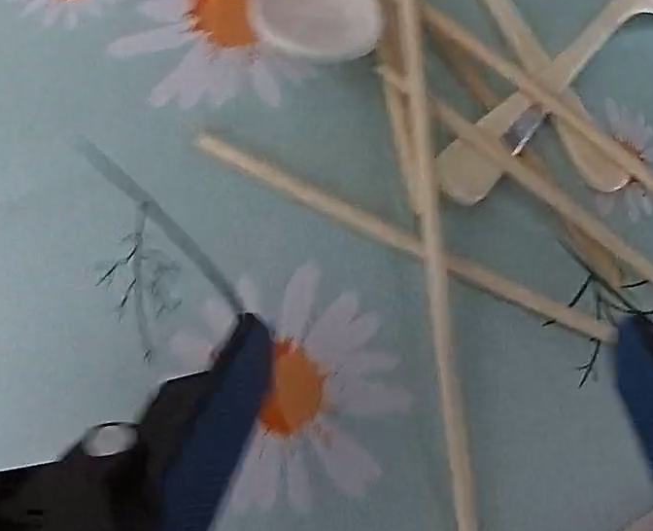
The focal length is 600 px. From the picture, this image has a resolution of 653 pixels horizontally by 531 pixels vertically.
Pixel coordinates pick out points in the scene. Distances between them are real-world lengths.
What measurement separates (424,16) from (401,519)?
5.63 inches

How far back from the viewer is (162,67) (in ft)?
0.51

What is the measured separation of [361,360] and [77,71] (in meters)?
0.11

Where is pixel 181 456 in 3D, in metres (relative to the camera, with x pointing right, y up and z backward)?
(-0.022, -0.028, -0.084)

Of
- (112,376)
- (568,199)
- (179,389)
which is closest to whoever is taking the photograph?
(179,389)

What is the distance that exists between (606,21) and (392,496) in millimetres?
168

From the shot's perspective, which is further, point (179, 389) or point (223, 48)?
point (223, 48)

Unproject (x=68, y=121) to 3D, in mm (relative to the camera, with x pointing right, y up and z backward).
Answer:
(-71, 36, -149)

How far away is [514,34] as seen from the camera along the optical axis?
0.574 ft

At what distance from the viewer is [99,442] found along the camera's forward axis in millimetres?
84

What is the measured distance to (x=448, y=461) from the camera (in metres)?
0.15

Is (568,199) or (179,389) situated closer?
(179,389)

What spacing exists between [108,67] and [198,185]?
0.04 meters

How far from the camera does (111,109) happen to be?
152 mm

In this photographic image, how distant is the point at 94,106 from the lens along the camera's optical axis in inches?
5.96

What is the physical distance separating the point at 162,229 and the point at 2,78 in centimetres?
6.6

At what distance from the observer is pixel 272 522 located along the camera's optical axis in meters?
0.14

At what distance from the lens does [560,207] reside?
0.526 feet

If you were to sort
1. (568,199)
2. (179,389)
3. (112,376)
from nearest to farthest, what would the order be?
1. (179,389)
2. (112,376)
3. (568,199)

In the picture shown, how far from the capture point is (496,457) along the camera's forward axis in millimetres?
151

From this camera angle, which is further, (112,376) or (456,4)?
(456,4)

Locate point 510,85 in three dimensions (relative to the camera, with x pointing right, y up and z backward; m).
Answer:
(0.057, 0.056, -0.174)

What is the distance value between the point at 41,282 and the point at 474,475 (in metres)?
0.12
